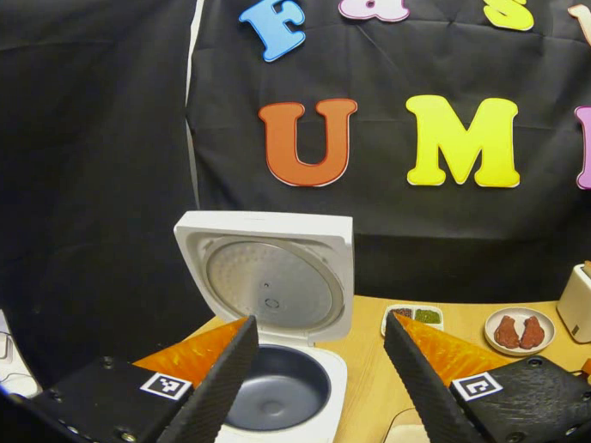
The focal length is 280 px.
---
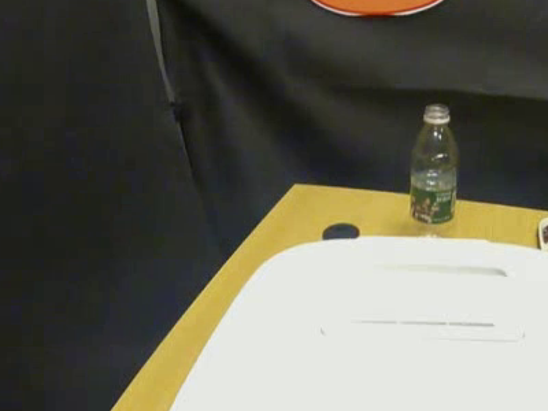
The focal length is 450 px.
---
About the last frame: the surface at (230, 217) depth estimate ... 93 cm
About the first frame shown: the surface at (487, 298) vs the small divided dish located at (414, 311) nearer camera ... The small divided dish located at (414, 311)
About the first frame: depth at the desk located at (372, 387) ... 39 cm
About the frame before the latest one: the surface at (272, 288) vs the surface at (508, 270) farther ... The surface at (508, 270)
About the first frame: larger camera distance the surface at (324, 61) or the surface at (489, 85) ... The surface at (324, 61)
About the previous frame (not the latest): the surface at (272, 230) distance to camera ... 28 cm
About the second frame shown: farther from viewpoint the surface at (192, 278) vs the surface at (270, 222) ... The surface at (192, 278)
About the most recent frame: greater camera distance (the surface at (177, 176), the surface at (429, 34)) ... The surface at (177, 176)
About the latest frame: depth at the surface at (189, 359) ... 43 cm
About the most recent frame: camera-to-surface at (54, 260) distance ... 69 cm
